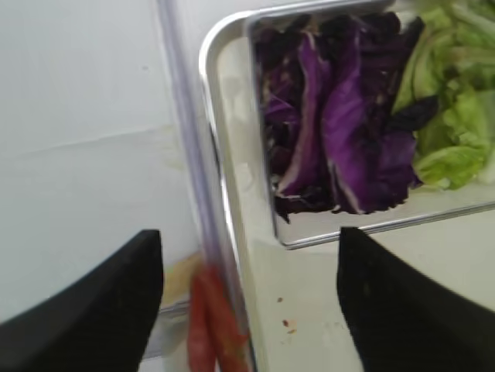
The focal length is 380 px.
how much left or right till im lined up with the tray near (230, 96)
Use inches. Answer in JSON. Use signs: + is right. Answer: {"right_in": -0.4}
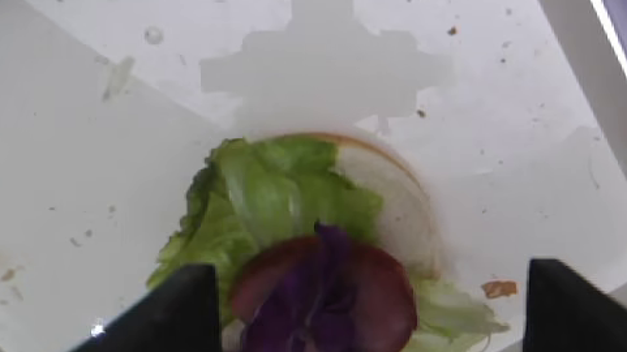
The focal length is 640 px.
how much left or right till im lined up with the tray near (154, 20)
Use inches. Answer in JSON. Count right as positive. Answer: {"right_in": -2.7}
